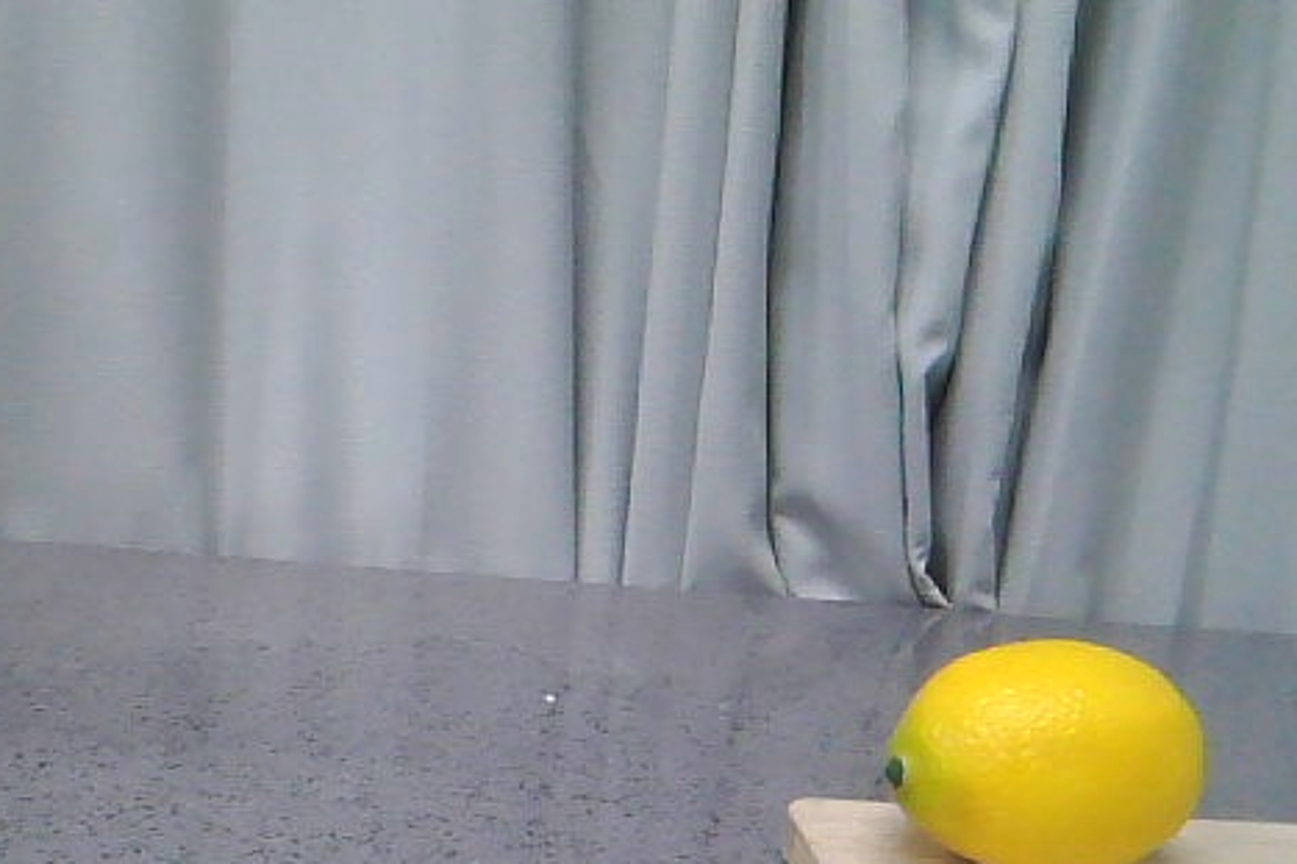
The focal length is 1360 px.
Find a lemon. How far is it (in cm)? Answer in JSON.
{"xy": [1051, 757], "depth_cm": 35.0}
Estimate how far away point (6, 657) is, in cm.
55.5
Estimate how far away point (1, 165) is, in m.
0.677
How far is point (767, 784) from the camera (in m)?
0.485
